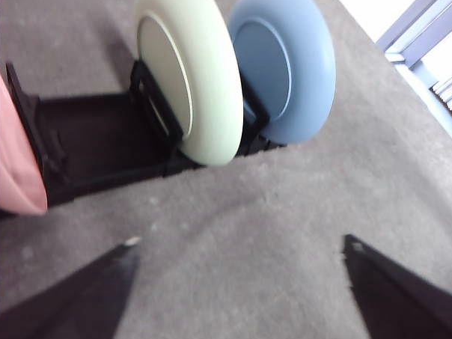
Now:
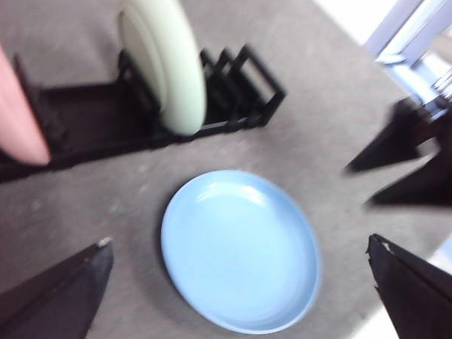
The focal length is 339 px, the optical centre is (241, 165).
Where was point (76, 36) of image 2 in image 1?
[79, 30]
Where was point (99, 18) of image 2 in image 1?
[107, 8]
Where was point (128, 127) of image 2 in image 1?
[138, 149]
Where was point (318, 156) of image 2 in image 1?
[341, 182]
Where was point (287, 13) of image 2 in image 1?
hidden
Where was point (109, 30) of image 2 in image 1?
[119, 23]
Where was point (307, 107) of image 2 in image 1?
[329, 123]
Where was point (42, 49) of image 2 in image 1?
[39, 45]
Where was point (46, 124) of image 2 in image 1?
[43, 150]
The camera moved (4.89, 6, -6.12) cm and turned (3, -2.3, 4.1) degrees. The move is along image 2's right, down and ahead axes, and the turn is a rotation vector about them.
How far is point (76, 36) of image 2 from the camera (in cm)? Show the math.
Same point in image 1: (79, 30)
Lens distortion: small
Corrected for the turn = (79, 30) rotated by (-3, 2.3, -4.1) degrees = (90, 63)
Shift in y = 63 - 36 = 27 px
Pixels from centre = 63 - 165 = -102 px
Depth = (focal length × move down - pixels from centre × move ahead) / shift = (339 × 6 - (-102) × (-6.12)) / 27 = (2034 - 624.24) / 27 = 1409.76 / 27 = 52.2 cm
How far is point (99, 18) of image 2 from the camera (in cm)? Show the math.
Same point in image 1: (107, 8)
Lens distortion: small
Corrected for the turn = (107, 8) rotated by (-3, 2.3, -4.1) degrees = (115, 40)
Shift in y = 40 - 18 = 22 px
Pixels from centre = 40 - 165 = -125 px
Depth = (focal length × move down - pixels from centre × move ahead) / shift = (339 × 6 - (-125) × (-6.12)) / 22 = (2034 - 765) / 22 = 1269 / 22 = 57.7 cm
